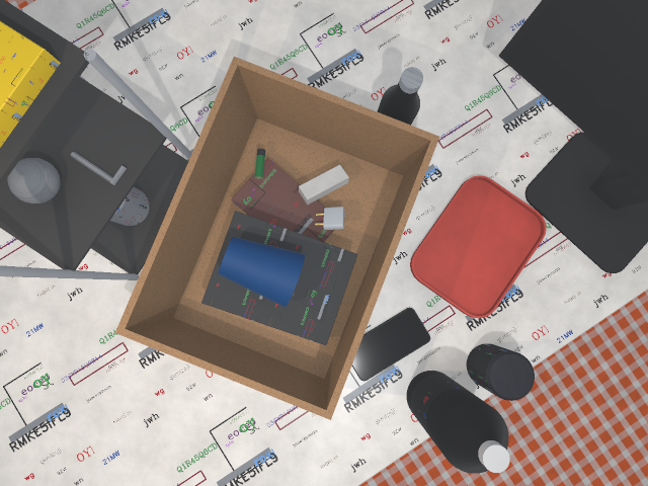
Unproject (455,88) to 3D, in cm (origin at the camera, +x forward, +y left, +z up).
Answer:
(90.5, -23.8, 28.0)

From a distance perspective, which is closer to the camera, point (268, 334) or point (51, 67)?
point (51, 67)

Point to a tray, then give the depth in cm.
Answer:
(478,246), 87.8 cm

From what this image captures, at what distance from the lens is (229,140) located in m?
0.776

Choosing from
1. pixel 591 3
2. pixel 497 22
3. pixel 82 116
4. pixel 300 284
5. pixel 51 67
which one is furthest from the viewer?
pixel 497 22

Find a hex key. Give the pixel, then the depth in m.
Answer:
(99, 170), 0.644 m

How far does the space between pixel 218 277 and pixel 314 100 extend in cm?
30.0

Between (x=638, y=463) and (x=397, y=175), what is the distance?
1.513 m

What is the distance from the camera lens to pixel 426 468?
1.686 metres

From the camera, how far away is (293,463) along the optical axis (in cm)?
84.5

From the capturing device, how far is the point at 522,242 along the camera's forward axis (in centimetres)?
87.9

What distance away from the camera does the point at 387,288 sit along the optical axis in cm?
87.3

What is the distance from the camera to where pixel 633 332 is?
5.685 ft

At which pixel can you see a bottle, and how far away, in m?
(460, 423), 0.606 m

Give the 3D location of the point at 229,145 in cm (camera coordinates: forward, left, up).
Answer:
(78.6, 14.9, 15.4)

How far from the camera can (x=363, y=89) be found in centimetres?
90.3

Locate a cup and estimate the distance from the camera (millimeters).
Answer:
[262,268], 689 millimeters

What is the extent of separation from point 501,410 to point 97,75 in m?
1.565

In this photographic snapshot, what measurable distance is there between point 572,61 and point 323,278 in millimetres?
457

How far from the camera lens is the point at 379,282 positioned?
0.654 m
